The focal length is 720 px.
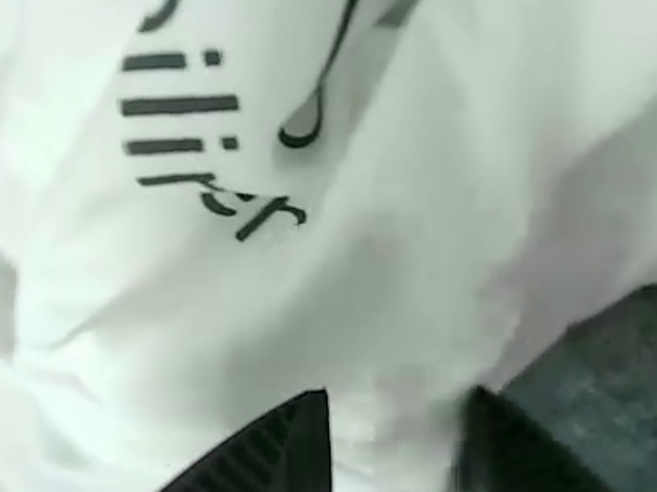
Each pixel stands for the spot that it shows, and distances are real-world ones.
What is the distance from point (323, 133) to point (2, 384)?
0.091 metres

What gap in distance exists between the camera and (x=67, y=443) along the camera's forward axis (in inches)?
6.30

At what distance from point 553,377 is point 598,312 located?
0.056 ft

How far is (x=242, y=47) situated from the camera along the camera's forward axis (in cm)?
11.4

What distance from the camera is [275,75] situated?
116mm

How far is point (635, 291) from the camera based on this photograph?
0.144m

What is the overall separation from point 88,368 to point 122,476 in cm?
2.7

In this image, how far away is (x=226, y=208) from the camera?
139 mm

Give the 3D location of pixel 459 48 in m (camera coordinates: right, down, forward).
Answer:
(0.019, -0.028, 0.105)

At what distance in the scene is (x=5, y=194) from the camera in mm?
155

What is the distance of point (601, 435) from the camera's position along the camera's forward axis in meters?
0.149

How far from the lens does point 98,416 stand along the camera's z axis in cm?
15.3

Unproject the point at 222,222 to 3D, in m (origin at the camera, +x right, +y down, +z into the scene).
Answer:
(-0.020, -0.004, 0.140)

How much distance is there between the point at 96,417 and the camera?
0.153m

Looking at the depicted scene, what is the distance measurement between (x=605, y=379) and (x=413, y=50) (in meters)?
0.083

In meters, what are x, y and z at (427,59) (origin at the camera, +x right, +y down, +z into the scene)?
(0.015, -0.027, 0.107)
